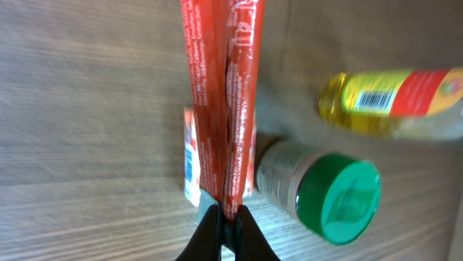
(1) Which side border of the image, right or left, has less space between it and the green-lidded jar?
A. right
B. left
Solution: A
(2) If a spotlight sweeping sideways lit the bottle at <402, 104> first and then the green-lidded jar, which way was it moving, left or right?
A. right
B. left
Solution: B
